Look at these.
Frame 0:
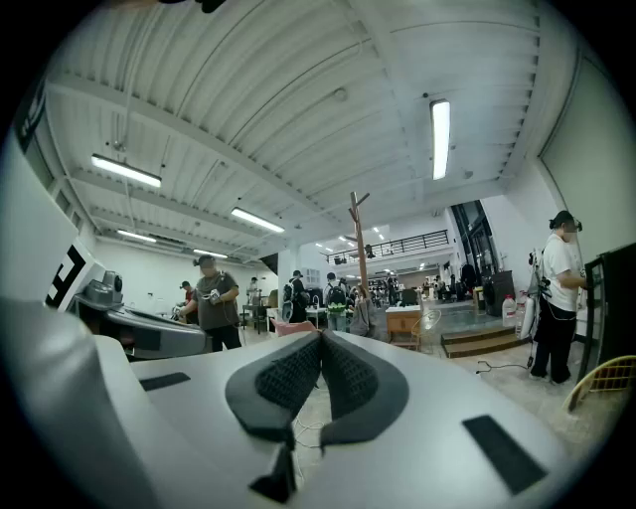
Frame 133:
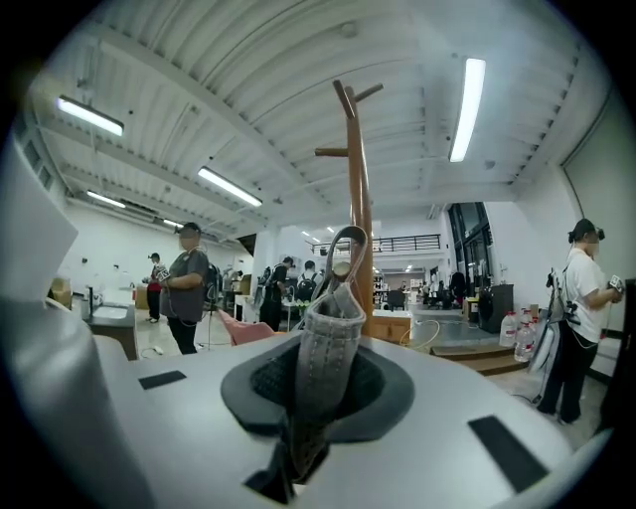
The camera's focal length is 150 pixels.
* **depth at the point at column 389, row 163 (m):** 2.45
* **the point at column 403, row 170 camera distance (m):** 2.60
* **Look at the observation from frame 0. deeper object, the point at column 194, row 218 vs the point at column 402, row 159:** point at column 194, row 218
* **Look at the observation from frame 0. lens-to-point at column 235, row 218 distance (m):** 4.13
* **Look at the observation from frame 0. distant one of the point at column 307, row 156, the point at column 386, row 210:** point at column 386, row 210
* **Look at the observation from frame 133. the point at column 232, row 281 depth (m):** 5.12
